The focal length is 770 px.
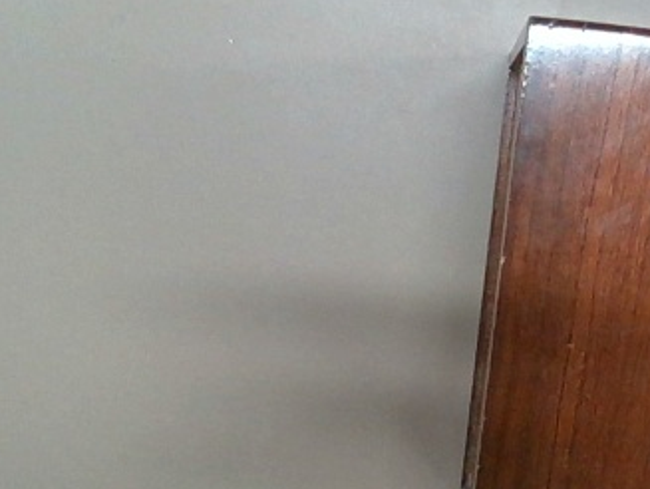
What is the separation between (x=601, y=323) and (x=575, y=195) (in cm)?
6.3

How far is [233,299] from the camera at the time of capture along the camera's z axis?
608 mm

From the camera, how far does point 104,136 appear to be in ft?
1.984

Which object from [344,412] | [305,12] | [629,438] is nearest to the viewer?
[629,438]

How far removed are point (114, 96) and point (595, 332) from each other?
1.319 ft

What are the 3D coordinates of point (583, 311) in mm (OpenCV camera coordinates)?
(123, 32, 354)

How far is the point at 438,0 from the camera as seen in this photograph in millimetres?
544

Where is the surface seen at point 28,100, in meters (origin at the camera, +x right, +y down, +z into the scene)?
(-0.216, -0.107, 0.611)

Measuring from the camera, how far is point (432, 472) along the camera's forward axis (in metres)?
0.602

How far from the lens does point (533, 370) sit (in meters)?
0.363

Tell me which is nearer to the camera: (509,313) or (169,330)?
(509,313)

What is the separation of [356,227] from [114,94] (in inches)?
8.01

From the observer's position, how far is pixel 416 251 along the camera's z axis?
57.6 cm

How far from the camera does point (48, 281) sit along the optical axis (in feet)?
2.073

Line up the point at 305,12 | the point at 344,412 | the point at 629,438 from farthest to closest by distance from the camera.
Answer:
1. the point at 344,412
2. the point at 305,12
3. the point at 629,438

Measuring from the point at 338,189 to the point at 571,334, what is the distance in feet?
0.854

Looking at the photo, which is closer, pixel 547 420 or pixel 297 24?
pixel 547 420

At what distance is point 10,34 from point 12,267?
0.174 metres

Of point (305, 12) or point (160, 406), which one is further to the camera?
point (160, 406)

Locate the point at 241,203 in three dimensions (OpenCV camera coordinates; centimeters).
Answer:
(-6.0, -3.1, 59.4)

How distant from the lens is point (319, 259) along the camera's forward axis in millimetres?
591

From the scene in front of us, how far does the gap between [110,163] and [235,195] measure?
97mm

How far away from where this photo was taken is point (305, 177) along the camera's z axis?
58.3 centimetres
